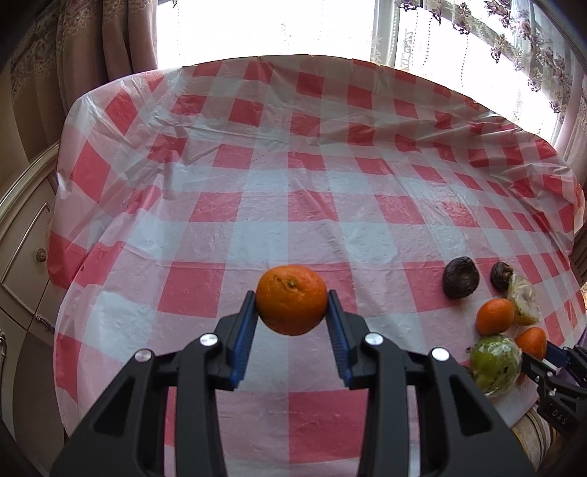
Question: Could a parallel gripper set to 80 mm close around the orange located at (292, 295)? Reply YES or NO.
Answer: YES

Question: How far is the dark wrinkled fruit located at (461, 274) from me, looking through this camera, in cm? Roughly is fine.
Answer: 17 cm

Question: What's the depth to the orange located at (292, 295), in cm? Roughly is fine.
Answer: 10 cm

